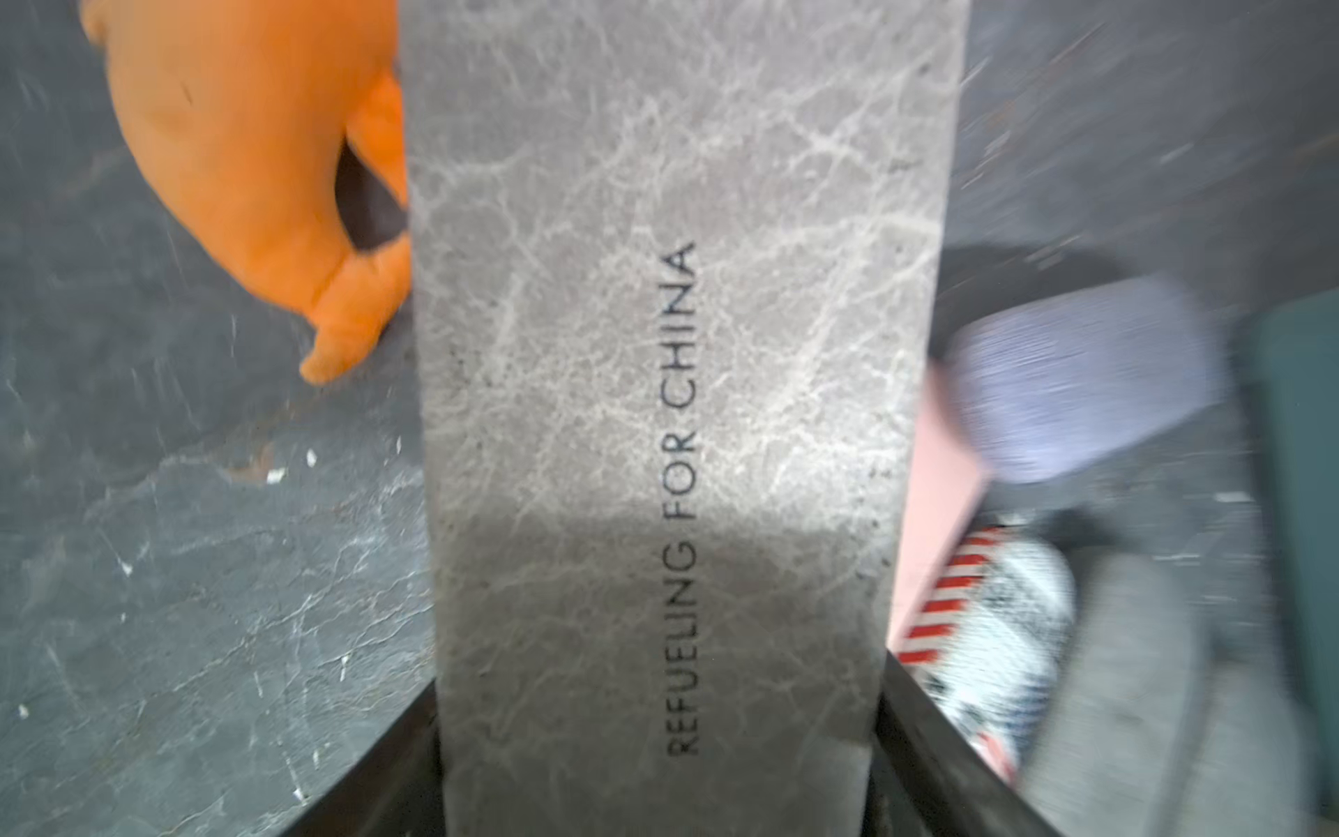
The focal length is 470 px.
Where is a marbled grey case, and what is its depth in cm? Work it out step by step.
Pixel: (681, 169)
Edges: (425, 418), (913, 418)
Apparent size = 913 - 425 = 488 px
True size ≈ 6.3 cm
Distance = focal length · true size / apparent size = 470 · 6.3 / 488 = 6.1 cm
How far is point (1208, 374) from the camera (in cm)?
20.8
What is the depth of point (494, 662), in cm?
6.5
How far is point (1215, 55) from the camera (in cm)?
27.3
